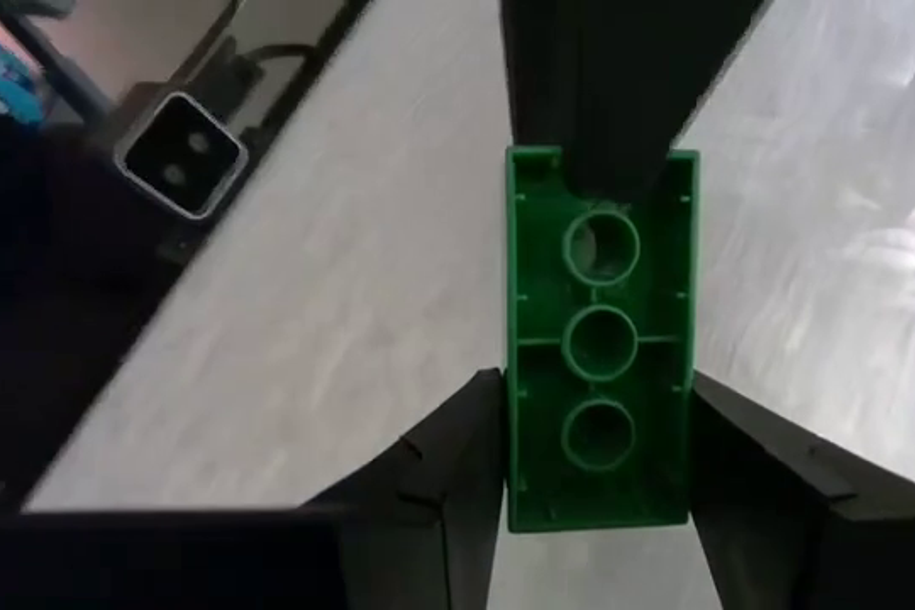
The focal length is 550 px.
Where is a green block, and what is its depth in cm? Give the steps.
Pixel: (598, 253)
Opposite edges: (509, 339), (692, 339)
Size in pixels = 692 - 509 = 183 px
Actual size ≈ 3.0 cm
Distance = focal length × actual size / size in pixels = 550 × 3.0 / 183 = 9.0 cm
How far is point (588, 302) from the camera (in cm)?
9.3
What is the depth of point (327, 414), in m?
0.206
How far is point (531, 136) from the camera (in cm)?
10.2
